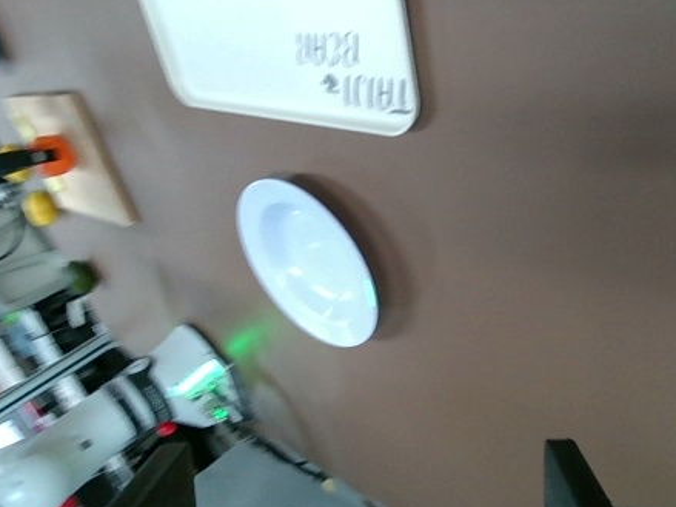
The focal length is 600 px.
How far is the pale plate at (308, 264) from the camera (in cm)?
68.1
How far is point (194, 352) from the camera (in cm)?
109.0
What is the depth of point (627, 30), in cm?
36.0
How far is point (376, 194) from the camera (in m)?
0.591
